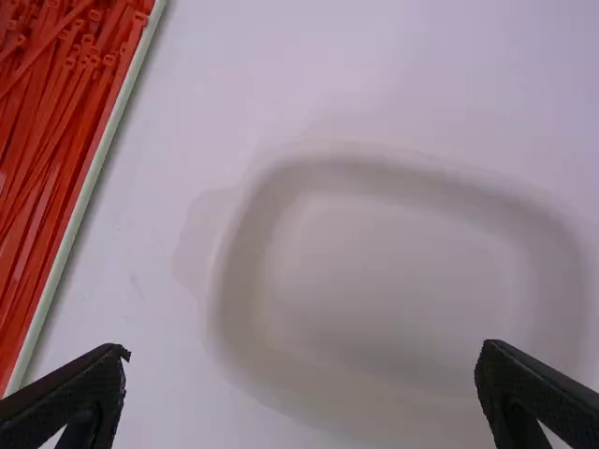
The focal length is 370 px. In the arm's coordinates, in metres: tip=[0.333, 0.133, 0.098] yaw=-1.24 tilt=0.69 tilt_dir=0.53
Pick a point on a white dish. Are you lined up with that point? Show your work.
White dish: pixel (372, 261)
Going straight down, the gripper lands at: (339, 333)
Offset right in the image ≈ 0.022 m
Offset up in the image ≈ 0.042 m
Image right, in the arm's axes = (cos(yaw), sin(yaw)) = (cos(-1.24), sin(-1.24)) = (0.325, -0.946)
Image up, in the arm's axes = (-sin(yaw), cos(yaw)) = (0.946, 0.325)
Move = offset right × image right + offset up × image up = 0.022 × (0.325, -0.946) + 0.042 × (0.946, 0.325) = (0.047, -0.007) m
New position = tip + move = (0.333, 0.133) + (0.047, -0.007) = (0.380, 0.126) m
Distance to move = √(0.047² + (-0.007)²) = 0.048 m
Lined up (within 0.02 m)? 0.048 ≥ 0.02, so no
